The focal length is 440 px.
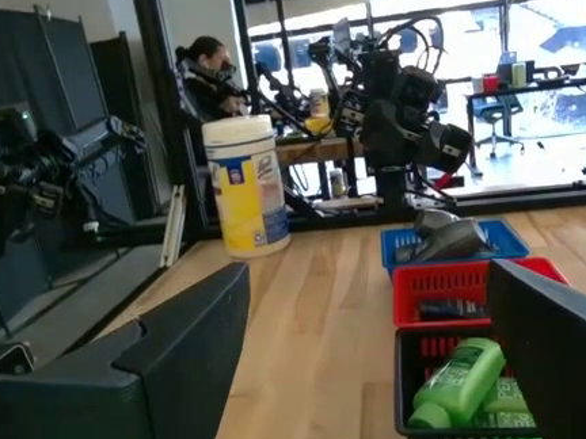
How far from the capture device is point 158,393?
6.5 centimetres

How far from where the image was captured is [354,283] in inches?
21.92

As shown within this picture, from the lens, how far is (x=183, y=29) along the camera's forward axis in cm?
357.0

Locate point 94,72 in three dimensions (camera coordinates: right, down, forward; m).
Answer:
(-1.516, -1.134, 3.520)

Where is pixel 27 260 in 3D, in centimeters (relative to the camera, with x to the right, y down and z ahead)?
(-156.1, 24.4, 276.9)

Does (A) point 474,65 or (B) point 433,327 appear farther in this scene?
(A) point 474,65

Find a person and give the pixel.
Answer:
(205, 63)

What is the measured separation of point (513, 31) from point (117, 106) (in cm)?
350.5

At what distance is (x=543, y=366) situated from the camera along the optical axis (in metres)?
0.08

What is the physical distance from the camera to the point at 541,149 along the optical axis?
3.73m

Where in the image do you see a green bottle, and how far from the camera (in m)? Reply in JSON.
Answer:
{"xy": [460, 374], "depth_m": 0.282}

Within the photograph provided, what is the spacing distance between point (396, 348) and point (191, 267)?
45.1 centimetres

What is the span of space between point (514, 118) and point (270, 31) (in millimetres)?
2688

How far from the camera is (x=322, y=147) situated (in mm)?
1737

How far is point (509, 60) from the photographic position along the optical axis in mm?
3684

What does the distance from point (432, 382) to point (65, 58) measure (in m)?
3.60

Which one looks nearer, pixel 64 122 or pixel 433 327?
pixel 433 327

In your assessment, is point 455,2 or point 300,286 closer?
point 300,286

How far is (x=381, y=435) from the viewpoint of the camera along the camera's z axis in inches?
12.55
